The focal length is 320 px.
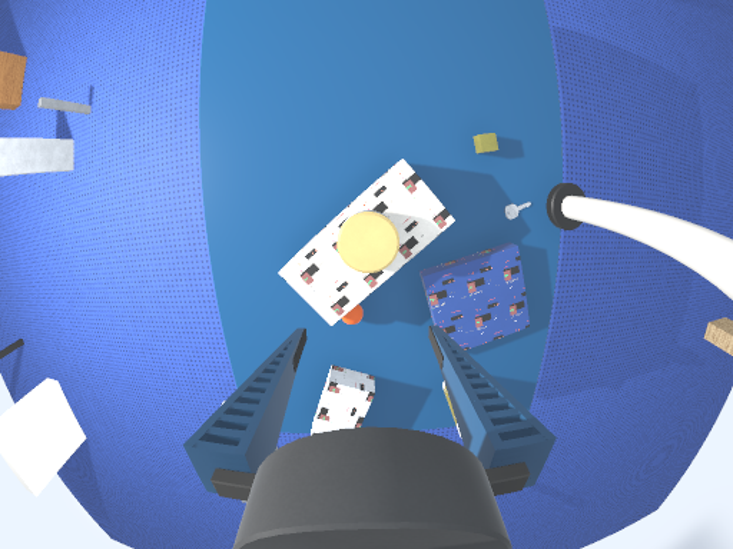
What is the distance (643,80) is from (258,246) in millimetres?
2331

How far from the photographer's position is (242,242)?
0.540m

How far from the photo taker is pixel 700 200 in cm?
139.5

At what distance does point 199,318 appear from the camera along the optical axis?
158.8 centimetres

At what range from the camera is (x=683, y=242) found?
0.649 ft

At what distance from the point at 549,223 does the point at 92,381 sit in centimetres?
288.8

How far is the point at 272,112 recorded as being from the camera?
1.570 ft

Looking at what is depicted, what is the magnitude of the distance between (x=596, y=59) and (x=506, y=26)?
1.497 meters

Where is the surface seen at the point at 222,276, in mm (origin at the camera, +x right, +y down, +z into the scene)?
(-267, 4, 556)

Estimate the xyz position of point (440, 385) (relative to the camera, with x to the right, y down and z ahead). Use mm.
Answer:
(152, 229, 624)

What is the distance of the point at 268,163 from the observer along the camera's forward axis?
0.503 metres

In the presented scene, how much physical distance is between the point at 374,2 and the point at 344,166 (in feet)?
1.041

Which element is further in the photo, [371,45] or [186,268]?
[186,268]

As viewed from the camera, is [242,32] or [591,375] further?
[591,375]

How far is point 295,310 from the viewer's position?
0.575 meters

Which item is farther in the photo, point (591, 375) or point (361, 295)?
point (591, 375)

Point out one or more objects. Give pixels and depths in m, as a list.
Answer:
- can [368,242]: 0.427 m
- cube [486,143]: 0.468 m
- ball [354,315]: 0.537 m
- box [351,286]: 0.480 m
- key [514,209]: 0.523 m

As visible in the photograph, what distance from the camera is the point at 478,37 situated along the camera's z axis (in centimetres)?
44.0
